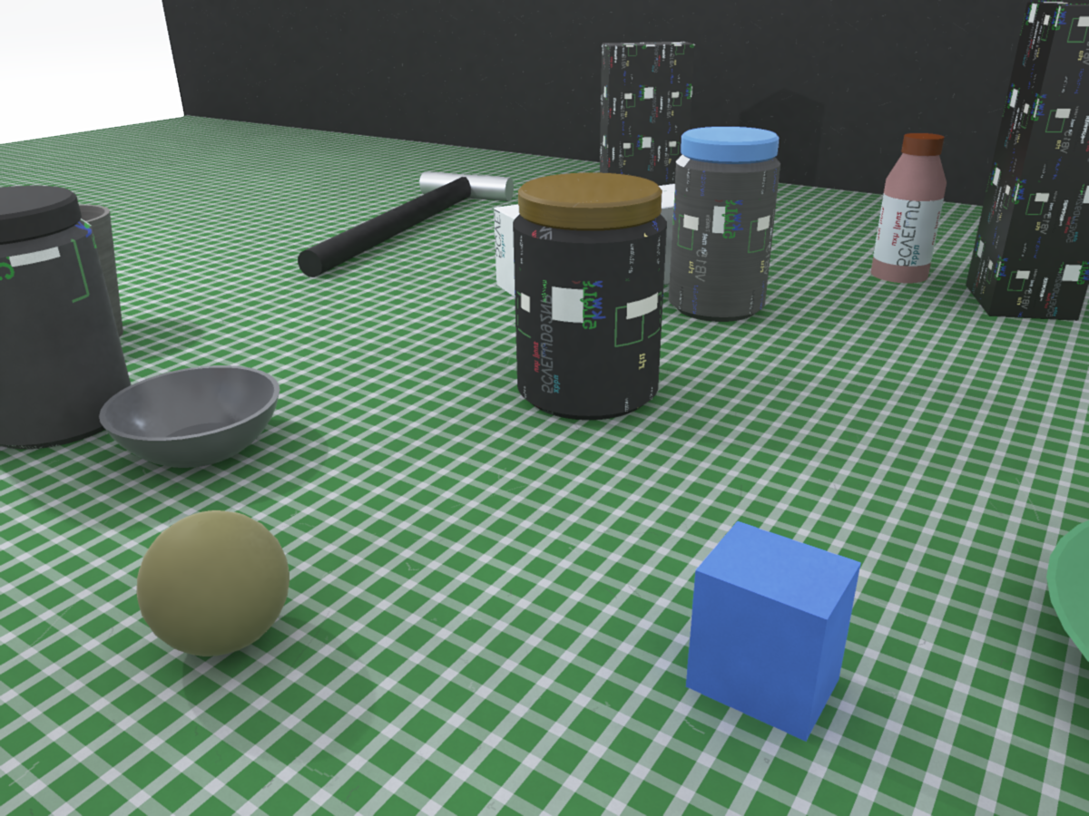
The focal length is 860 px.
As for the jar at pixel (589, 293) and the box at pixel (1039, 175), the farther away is the box.
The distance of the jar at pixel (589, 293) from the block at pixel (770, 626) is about twenty-three centimetres.
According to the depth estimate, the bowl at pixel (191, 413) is fifty-one centimetres from the camera.
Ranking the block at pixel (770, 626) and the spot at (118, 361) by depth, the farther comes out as the spot at (118, 361).
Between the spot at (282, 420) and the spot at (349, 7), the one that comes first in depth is the spot at (282, 420).
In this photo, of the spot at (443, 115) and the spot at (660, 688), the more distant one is the spot at (443, 115).
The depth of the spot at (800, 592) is twenty-eight centimetres.
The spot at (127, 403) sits forty-eight centimetres from the camera.
